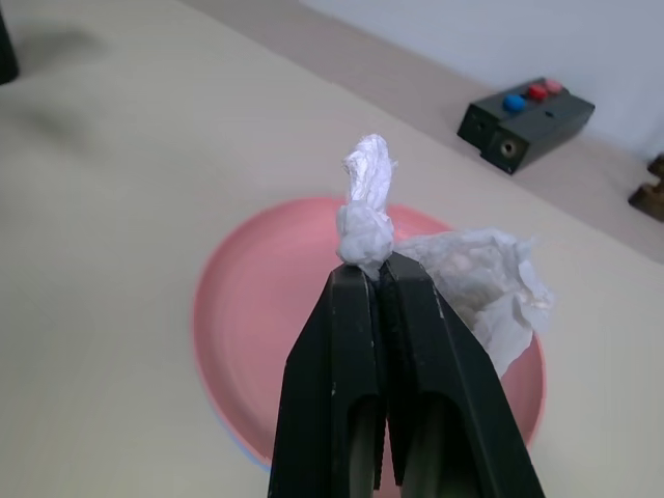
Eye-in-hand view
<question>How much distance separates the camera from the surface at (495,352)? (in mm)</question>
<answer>about 93 millimeters</answer>
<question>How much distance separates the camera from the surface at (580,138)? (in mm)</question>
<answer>about 509 millimeters</answer>
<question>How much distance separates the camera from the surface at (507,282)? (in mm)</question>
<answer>about 97 millimeters</answer>
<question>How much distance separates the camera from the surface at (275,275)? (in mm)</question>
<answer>about 260 millimeters</answer>
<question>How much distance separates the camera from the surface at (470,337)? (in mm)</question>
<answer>about 68 millimeters</answer>
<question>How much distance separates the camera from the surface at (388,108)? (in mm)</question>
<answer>about 478 millimeters</answer>
